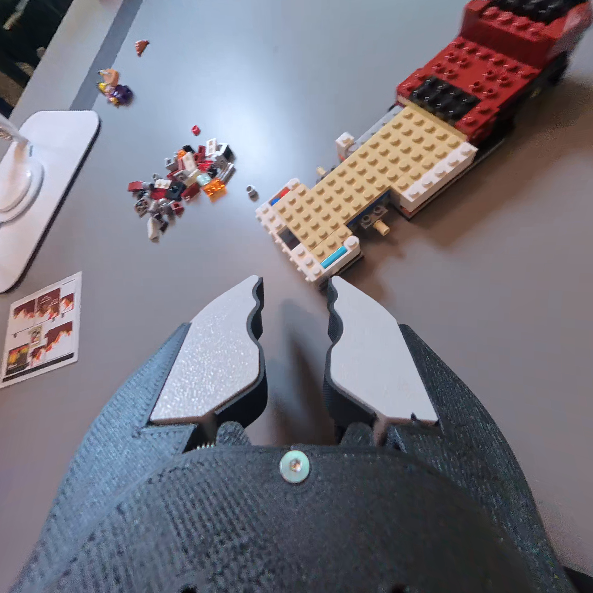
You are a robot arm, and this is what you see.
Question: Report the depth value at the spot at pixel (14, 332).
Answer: Around 0.239 metres

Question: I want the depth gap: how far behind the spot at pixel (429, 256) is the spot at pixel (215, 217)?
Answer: Around 0.056 metres

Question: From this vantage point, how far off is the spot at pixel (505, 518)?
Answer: Around 0.047 metres

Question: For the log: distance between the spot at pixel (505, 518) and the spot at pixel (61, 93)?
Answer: Around 0.553 metres

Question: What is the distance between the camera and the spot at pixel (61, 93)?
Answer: Around 0.333 metres

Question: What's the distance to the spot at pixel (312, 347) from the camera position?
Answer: Around 0.147 metres

